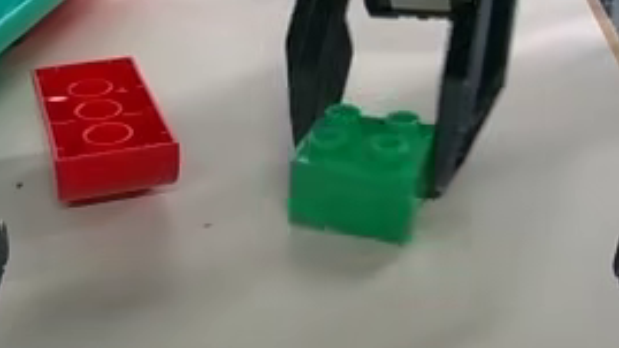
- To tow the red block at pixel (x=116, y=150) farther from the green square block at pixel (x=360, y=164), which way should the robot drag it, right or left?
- Left.
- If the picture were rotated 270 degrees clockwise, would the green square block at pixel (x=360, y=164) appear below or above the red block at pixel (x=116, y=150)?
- Above.
